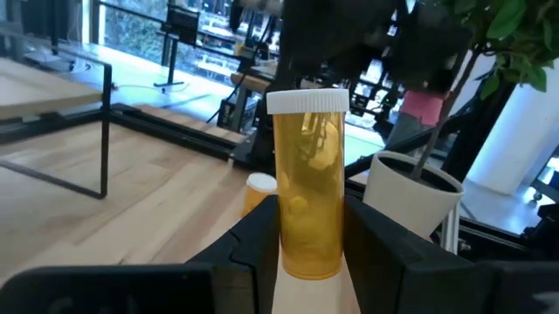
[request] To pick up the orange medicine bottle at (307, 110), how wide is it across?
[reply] 22 millimetres
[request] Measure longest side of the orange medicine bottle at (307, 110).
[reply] 64 millimetres
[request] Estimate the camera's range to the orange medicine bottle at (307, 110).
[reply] 89 millimetres
